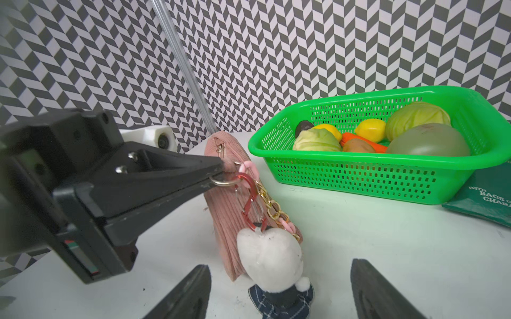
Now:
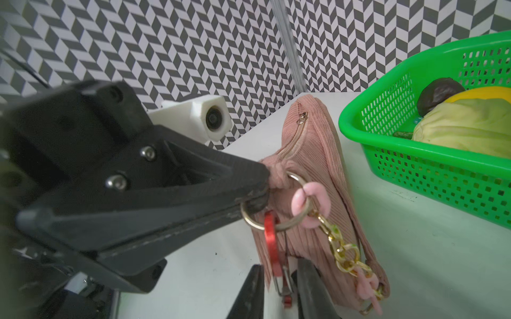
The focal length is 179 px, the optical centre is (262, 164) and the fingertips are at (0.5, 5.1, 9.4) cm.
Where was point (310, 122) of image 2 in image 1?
[228, 149]
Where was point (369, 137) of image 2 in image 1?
[269, 152]
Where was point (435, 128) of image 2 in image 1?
[300, 144]
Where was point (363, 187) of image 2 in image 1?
[273, 192]
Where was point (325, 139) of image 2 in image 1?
[242, 158]
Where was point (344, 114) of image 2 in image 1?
[251, 141]
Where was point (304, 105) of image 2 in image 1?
[220, 138]
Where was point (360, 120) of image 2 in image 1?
[262, 146]
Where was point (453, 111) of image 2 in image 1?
[306, 134]
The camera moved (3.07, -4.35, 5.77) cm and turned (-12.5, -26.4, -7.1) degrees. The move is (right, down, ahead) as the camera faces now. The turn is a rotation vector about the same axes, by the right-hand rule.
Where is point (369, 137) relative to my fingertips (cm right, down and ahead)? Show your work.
Same point in image 1: (269, 152)
Lens distortion: small
With the camera's turn undone = (269, 152) rotated by (12.5, 26.4, 7.1) degrees = (367, 113)
Disparity in y = 113 − 137 = -24 px
Pixels from centre = 113 − 164 = -51 px
Depth = (focal length × move down − pixels from centre × move ahead) ÷ disparity = (179 × (-4.35) − (-51) × 5.77) ÷ (-24) = (-778.65 − (-294.27)) ÷ (-24) = -484.38 ÷ (-24) = 20.2 cm
Right of the camera ≈ 12.0 cm
Down from the camera ≈ -2.8 cm
Offset = (right, down, depth) − fingertips = (12.0, -2.8, 20.2) − (0.5, 5.1, 9.4) = (11.5, -7.9, 10.8) cm
Would closing now pinch that exact spot? no
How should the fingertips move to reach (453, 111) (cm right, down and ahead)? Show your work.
Same point in image 1: (306, 134)
Lens distortion: small, but non-square pixels can throw off triangulation
Depth ≈ 18.3 cm
Right of the camera ≈ 19.6 cm
Down from the camera ≈ -5.1 cm
Offset = (right, down, depth) − fingertips = (19.6, -5.1, 18.3) − (0.5, 5.1, 9.4) = (19.1, -10.2, 8.9) cm
Would closing now pinch that exact spot? no
